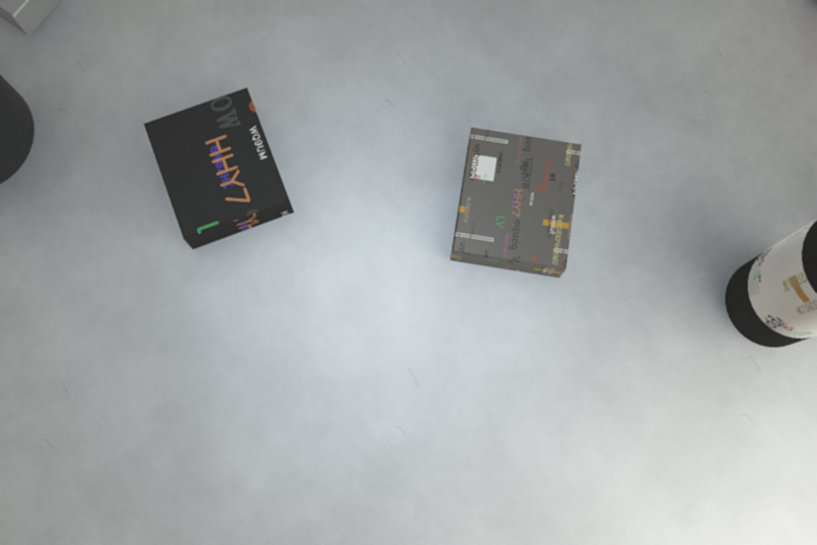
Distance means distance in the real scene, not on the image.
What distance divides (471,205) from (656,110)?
15.4cm

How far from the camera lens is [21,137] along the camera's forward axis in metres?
0.594

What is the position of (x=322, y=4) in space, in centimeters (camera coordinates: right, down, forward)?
(-6.1, -18.9, 63.7)

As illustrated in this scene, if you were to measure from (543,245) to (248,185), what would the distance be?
0.192 meters

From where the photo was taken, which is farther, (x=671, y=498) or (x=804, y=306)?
(x=671, y=498)

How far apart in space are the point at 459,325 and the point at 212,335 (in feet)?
0.526

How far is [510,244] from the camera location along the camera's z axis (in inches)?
22.56

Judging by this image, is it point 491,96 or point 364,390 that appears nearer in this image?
point 364,390

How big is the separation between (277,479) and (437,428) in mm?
105

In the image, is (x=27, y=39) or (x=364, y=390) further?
(x=27, y=39)

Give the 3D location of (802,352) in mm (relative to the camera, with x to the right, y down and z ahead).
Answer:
(256, 52, 586)

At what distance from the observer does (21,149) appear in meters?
0.598

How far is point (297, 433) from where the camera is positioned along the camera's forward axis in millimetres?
570

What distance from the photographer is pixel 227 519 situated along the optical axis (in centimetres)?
55.7

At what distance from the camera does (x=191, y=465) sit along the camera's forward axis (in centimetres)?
56.4

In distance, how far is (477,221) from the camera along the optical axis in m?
0.576

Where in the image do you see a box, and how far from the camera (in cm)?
(517, 203), 57.9 cm

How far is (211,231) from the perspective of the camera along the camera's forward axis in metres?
0.575
